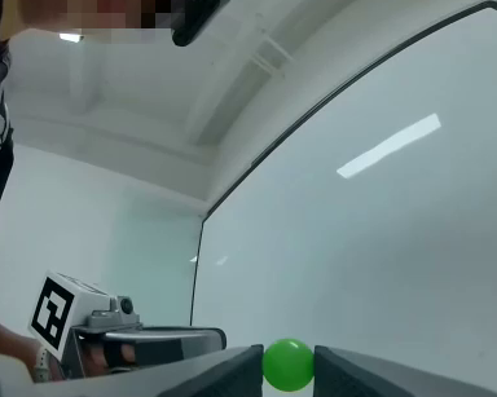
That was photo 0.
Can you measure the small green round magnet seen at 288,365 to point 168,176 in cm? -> Estimated: 261.2 cm.
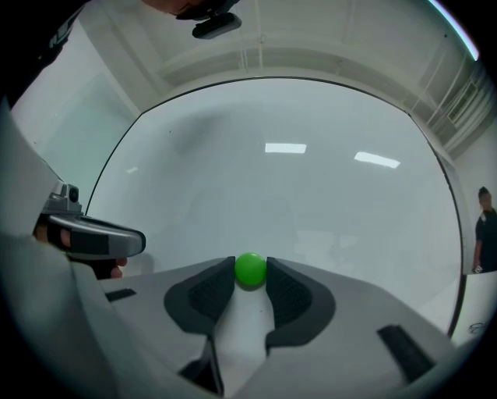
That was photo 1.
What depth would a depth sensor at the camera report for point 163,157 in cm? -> Point 163,157 sits about 19.4 cm away.
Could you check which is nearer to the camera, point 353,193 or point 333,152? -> Point 353,193 is closer.
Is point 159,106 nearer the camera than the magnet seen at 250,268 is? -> no
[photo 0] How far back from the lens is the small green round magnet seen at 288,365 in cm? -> 8.1 cm or so.
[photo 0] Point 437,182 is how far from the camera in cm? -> Somewhere near 16.4 cm.
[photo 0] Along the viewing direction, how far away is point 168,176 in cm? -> Its depth is about 246.4 cm.
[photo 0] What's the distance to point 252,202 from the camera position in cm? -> About 56.2 cm from the camera.
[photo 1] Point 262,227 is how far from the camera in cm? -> Approximately 11.9 cm.
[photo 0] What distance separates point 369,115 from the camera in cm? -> Estimated at 29.7 cm.
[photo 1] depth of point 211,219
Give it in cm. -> It's about 13.2 cm away.
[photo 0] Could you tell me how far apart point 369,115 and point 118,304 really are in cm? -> Just about 44.6 cm.
